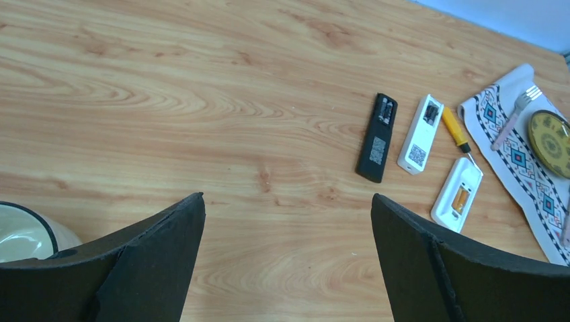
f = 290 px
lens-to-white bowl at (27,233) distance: 199 mm.
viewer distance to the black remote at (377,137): 421 mm.
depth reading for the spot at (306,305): 326 mm.
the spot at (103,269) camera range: 67 mm.
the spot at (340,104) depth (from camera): 441 mm.
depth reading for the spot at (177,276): 112 mm.
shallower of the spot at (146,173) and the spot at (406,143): The spot at (146,173).
